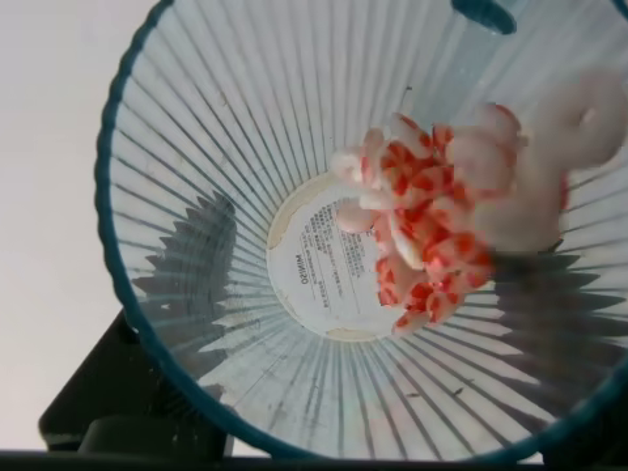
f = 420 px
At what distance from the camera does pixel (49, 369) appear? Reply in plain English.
The picture puts pixel (49, 369) at a depth of 12.7in.

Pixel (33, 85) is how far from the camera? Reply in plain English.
Along the camera's viewing axis, pixel (33, 85) is 10.9in out.

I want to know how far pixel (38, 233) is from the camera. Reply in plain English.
The distance from the camera to pixel (38, 233) comes out to 11.8in.

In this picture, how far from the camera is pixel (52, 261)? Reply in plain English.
From the viewpoint of this photo, pixel (52, 261) is 11.9in away.

